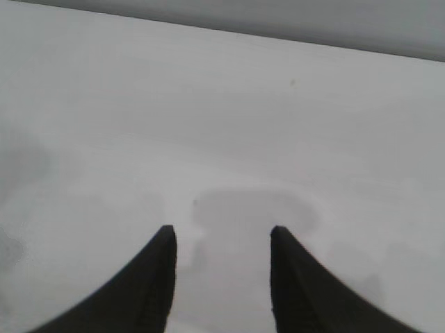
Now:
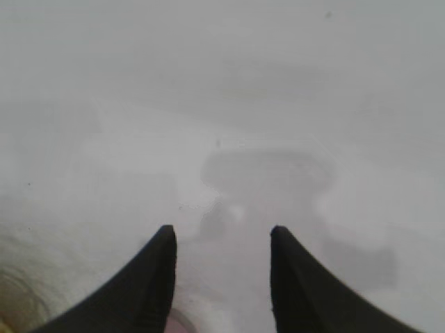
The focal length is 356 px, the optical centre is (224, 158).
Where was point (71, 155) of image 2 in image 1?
[48, 217]
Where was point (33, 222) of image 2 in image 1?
out of view
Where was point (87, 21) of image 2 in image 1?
[66, 88]
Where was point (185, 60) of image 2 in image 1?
[160, 121]
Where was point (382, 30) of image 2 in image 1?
[340, 91]
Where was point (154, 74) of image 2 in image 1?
[130, 136]
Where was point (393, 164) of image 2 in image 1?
[359, 215]
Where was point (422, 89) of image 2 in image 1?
[379, 145]
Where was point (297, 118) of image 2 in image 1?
[267, 174]
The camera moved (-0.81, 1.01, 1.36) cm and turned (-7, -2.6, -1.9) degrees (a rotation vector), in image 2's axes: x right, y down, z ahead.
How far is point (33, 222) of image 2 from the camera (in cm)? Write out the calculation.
Match in image 1: out of view, so can't triangulate
Depth: about 29.6 cm
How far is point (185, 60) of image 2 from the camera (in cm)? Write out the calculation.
Match in image 1: (160, 121)
Lens distortion: small
With the camera's turn undone = (160, 121) rotated by (7, 2.6, 1.9) degrees = (177, 75)
Shift in y = 75 - 60 = 15 px
Pixels from centre = 75 - 158 = -83 px
Depth = (focal length * move down - pixels from centre * move ahead) / shift = (356 * 1.01 - (-83) * 1.36) / 15 = (359.56 - (-112.88)) / 15 = 472.44 / 15 = 31.5 cm
